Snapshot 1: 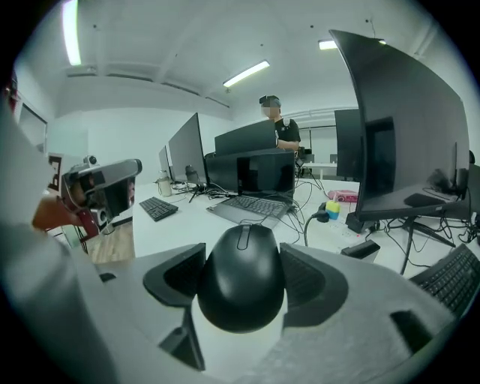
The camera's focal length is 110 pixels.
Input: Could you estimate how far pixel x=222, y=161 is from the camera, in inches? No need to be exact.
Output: 29
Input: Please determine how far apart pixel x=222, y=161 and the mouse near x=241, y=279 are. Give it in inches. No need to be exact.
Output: 29
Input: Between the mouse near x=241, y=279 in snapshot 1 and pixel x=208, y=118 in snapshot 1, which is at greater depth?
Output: pixel x=208, y=118 in snapshot 1
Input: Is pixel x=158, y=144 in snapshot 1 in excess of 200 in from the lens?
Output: No
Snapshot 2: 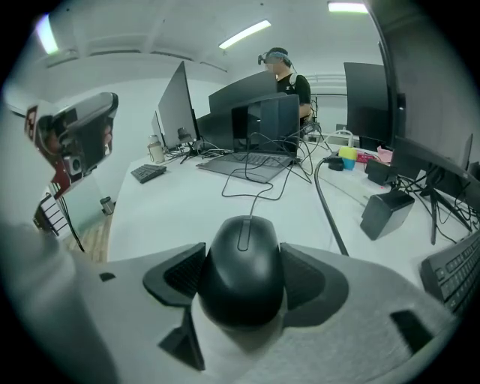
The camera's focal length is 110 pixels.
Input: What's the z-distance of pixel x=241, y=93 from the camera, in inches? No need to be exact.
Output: 24
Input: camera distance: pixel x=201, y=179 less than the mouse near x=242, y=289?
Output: No
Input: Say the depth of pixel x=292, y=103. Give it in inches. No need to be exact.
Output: 12
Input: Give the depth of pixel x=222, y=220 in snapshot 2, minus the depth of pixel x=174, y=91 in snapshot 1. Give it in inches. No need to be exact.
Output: -91
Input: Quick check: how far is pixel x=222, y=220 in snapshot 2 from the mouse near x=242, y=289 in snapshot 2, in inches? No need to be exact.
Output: 4
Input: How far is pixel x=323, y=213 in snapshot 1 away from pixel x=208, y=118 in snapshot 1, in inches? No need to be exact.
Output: 174
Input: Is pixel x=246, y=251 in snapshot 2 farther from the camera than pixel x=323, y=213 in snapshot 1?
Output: No
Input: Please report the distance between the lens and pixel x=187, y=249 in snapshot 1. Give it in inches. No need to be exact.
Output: 3
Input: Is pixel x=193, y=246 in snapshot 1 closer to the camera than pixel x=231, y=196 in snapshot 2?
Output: Yes
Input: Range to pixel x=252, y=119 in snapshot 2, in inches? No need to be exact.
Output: 17
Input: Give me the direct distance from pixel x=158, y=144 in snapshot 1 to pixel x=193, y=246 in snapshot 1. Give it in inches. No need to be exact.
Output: 128
